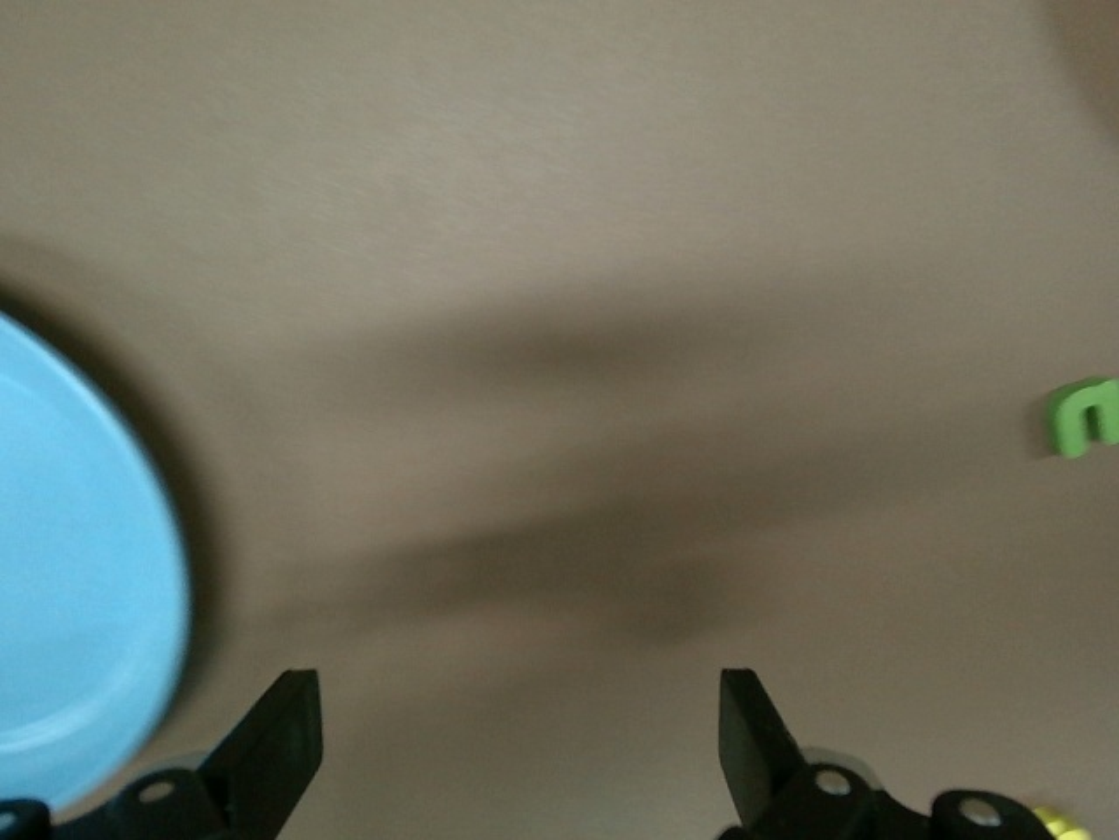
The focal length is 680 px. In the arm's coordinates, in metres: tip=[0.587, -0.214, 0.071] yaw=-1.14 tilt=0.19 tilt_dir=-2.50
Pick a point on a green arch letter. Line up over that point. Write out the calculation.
Green arch letter: pixel (1086, 406)
Spot straight below the gripper: (526, 543)
Offset right in the picture: about 0.194 m
Offset up in the picture: about 0.045 m
Picture right, in the arm's axes = (cos(yaw), sin(yaw)) = (cos(-1.14), sin(-1.14)) = (0.418, -0.909)
Picture up, in the arm's axes = (-sin(yaw), cos(yaw)) = (0.909, 0.418)
Move = offset right * picture right + offset up * picture up = 0.194 * (0.418, -0.909) + 0.045 * (0.909, 0.418) = (0.122, -0.158) m
Target = tip + move = (0.587, -0.214) + (0.122, -0.158) = (0.709, -0.372) m
Length of the move = sqrt(0.122^2 + (-0.158)^2) = 0.200 m
Lined up already (within 0.02 m)? 0.200 >= 0.02, so no
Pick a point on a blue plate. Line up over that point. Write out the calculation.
Blue plate: pixel (95, 594)
Spot straight below the gripper: (526, 543)
Offset right in the picture: about -0.146 m
Offset up in the picture: about -0.009 m
Picture right, in the arm's axes = (cos(yaw), sin(yaw)) = (cos(-1.14), sin(-1.14)) = (0.418, -0.909)
Picture up, in the arm's axes = (-sin(yaw), cos(yaw)) = (0.909, 0.418)
Move = offset right * picture right + offset up * picture up = -0.146 * (0.418, -0.909) + (-0.009) * (0.909, 0.418) = (-0.069, 0.129) m
Target = tip + move = (0.587, -0.214) + (-0.069, 0.129) = (0.518, -0.085) m
Length of the move = sqrt((-0.069)^2 + 0.129^2) = 0.146 m
Lined up already (within 0.02 m)? 0.146 >= 0.02, so no
